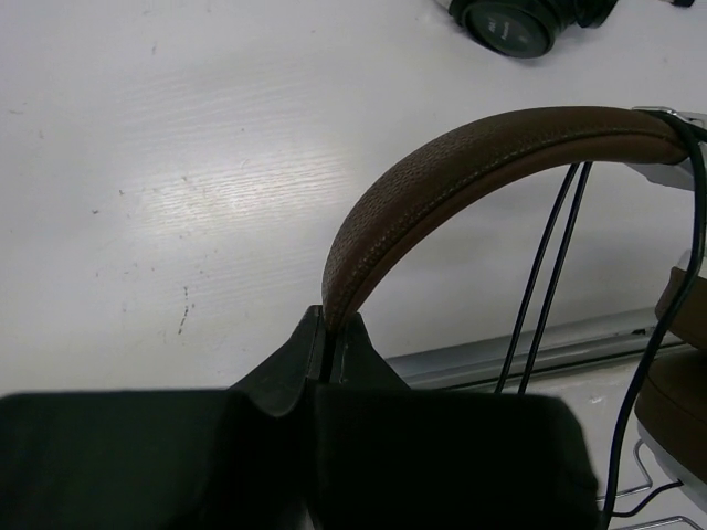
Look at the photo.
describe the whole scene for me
dark gripper fingers at the bottom are right at the end of a curved brown, stitched headphone band, with brown ear pads and black cables off to the right. behind it is a shiny white surface with a few scuffs and specks, and a round black object is partly visible at the top. a grey metallic strip runs along the edge of the white surface, with some bent wire below it.
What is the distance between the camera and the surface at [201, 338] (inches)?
~13.9 inches
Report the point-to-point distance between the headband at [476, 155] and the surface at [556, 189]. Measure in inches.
~10.7 inches
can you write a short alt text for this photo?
a robot gripper reaches toward the brown padded band of a pair of headphones above a scuffed white surface.
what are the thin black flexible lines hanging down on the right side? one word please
cables
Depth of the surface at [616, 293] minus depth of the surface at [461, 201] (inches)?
~9.9 inches
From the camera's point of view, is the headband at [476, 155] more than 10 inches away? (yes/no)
No
